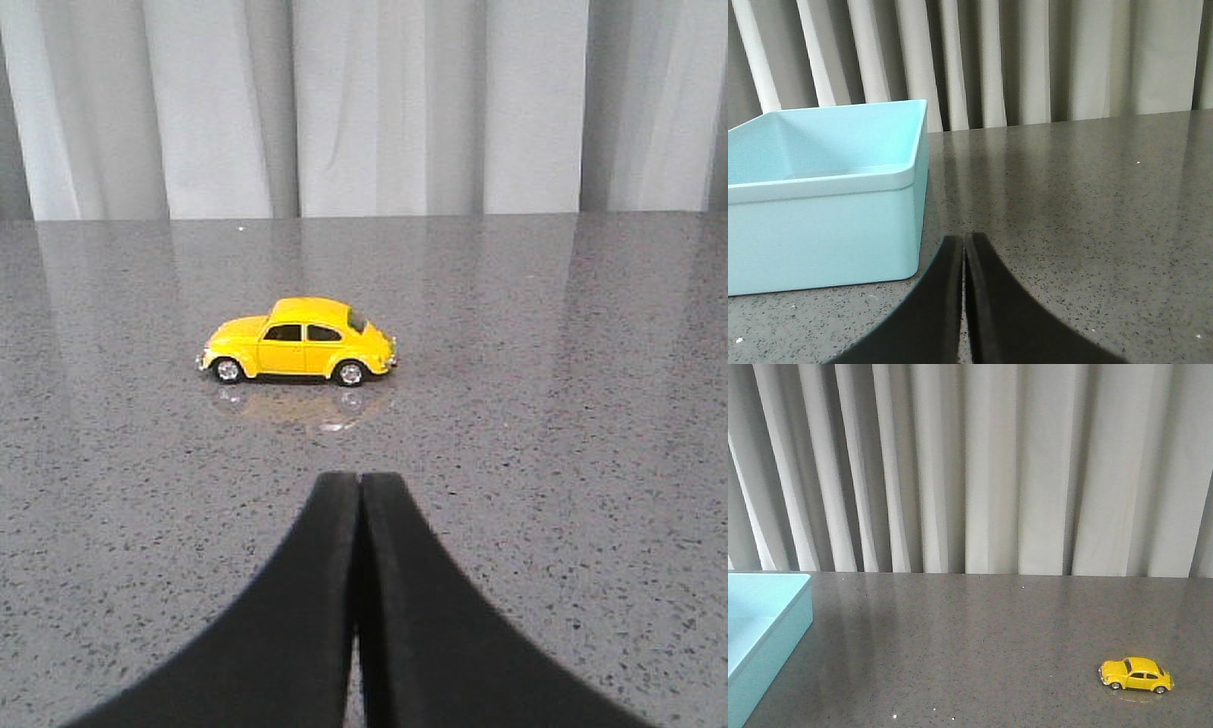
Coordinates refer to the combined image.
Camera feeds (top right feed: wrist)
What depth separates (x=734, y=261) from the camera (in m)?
0.290

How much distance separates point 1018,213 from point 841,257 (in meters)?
0.192

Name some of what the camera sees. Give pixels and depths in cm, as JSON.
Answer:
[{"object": "blue box", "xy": [827, 228], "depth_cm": 28.5}]

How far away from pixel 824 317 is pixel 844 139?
352mm

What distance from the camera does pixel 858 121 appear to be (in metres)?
0.574

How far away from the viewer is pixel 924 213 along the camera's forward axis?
42.5cm

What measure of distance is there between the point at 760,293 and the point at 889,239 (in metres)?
0.119

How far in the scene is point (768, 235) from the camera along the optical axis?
28.4cm

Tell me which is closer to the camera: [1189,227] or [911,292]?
[911,292]

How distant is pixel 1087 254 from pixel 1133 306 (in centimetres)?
6.6

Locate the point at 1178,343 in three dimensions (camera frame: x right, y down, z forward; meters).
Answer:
(0.131, 0.112, 0.236)

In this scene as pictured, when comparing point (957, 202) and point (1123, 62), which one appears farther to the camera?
point (1123, 62)

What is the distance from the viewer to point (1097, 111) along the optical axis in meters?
0.767

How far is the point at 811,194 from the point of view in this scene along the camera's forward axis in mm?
273

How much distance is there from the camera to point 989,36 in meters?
0.709

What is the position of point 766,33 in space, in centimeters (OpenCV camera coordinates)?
(-36.7, -23.7, 67.2)

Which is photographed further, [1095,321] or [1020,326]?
[1095,321]

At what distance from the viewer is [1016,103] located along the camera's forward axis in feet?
2.568
